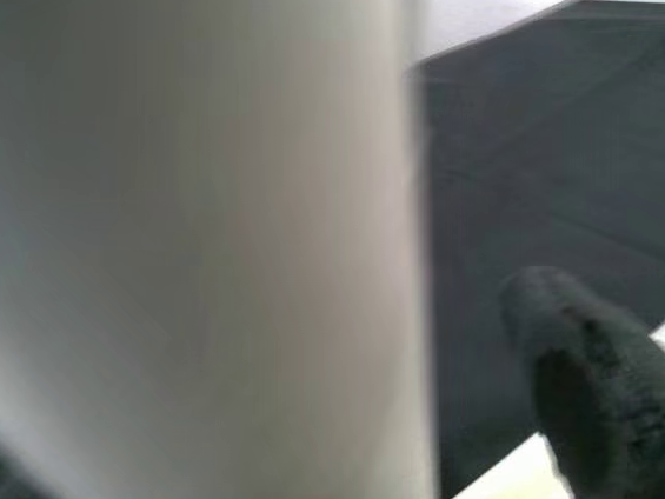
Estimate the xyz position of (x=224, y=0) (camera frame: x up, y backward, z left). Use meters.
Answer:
(0.035, -0.066, 0.015)

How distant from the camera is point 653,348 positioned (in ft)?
0.226

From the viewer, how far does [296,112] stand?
0.043 meters

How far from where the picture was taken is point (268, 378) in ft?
0.176

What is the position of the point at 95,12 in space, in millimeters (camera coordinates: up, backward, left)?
(31, -61, 31)

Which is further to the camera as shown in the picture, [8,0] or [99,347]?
[99,347]

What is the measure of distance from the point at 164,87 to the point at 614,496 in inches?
3.24

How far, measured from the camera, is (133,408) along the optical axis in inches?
1.83

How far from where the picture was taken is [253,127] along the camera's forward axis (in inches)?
2.88

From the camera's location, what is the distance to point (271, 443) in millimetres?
56

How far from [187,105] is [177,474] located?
48mm

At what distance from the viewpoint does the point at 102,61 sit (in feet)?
0.206

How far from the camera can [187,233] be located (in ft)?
0.131

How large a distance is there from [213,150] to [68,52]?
0.022m

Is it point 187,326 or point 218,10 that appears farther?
point 218,10

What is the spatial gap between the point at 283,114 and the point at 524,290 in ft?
0.212

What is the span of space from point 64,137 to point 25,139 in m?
0.016

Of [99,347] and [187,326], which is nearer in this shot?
[187,326]

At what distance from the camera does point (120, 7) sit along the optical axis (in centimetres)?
6.1

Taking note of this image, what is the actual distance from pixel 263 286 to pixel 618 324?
0.181 ft

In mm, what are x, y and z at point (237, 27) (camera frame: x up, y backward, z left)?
(32, -67, 14)
